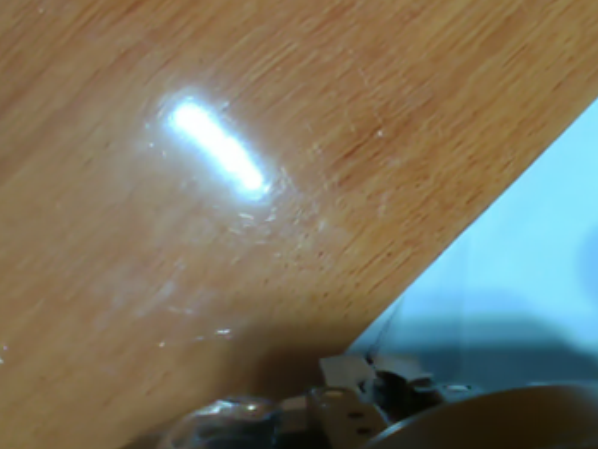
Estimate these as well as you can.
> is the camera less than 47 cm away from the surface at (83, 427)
yes
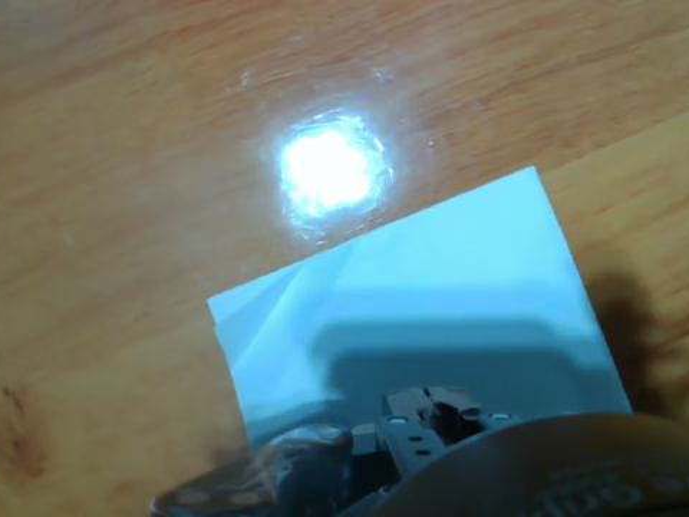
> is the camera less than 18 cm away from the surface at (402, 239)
no
